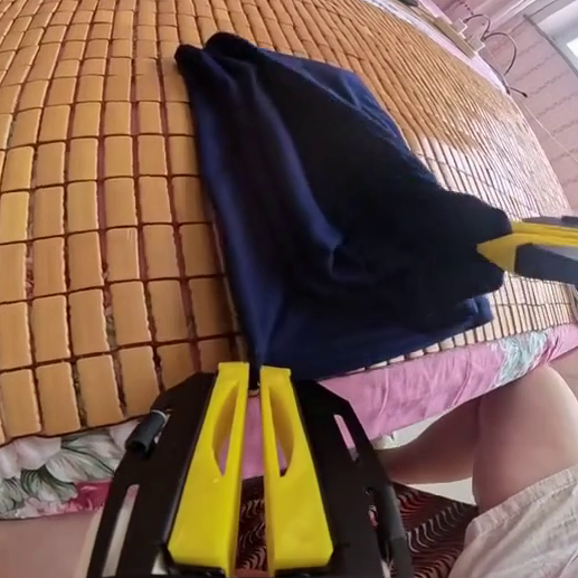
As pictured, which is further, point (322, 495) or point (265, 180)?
point (265, 180)

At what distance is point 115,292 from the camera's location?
194 mm

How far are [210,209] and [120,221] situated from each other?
7.1 centimetres

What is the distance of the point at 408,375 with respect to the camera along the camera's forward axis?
29.5 centimetres

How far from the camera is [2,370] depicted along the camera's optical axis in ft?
0.465

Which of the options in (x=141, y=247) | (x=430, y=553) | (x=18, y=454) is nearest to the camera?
(x=18, y=454)

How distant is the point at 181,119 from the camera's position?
0.265 metres

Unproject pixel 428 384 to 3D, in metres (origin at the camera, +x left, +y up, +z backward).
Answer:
(-0.152, -0.096, -0.312)

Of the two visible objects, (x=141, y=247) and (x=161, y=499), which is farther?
(x=141, y=247)

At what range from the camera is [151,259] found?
8.36 inches

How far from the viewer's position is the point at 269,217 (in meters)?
0.246

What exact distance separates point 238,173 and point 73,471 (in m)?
0.254

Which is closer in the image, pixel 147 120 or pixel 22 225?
pixel 22 225

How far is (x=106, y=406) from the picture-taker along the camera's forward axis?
165 mm

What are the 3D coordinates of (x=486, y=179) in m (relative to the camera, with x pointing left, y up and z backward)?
(-0.375, 0.225, -0.536)

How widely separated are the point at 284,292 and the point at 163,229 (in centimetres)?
10.1

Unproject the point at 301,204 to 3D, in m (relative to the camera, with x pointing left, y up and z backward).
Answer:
(-0.010, 0.063, -0.233)

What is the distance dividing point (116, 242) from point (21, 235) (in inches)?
2.86

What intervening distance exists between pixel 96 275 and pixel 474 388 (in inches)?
17.42

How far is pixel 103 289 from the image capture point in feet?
0.627

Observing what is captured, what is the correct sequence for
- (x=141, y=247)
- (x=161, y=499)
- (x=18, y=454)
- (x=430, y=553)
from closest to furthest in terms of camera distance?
(x=161, y=499) → (x=18, y=454) → (x=141, y=247) → (x=430, y=553)

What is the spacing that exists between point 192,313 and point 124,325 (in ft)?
0.156

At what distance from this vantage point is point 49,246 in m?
0.183
